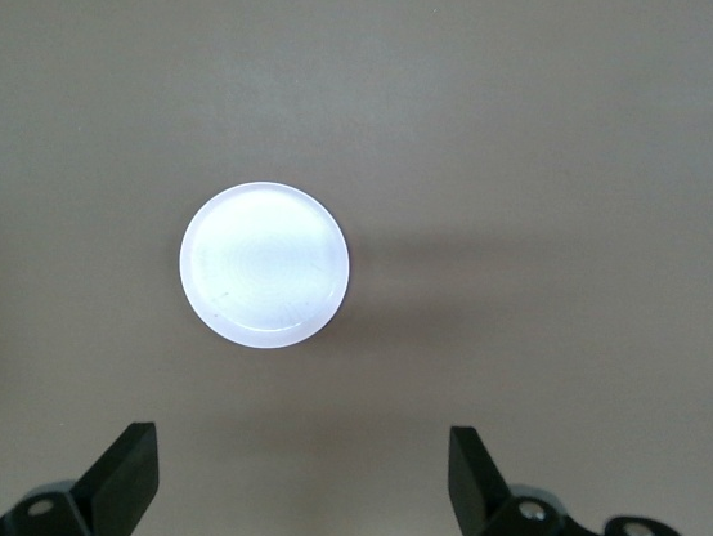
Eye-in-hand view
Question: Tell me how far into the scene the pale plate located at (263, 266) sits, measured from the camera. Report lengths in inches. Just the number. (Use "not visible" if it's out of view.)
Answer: 21.6

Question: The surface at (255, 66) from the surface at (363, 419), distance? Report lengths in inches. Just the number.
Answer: 16.2

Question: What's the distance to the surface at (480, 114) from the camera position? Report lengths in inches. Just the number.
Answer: 20.7

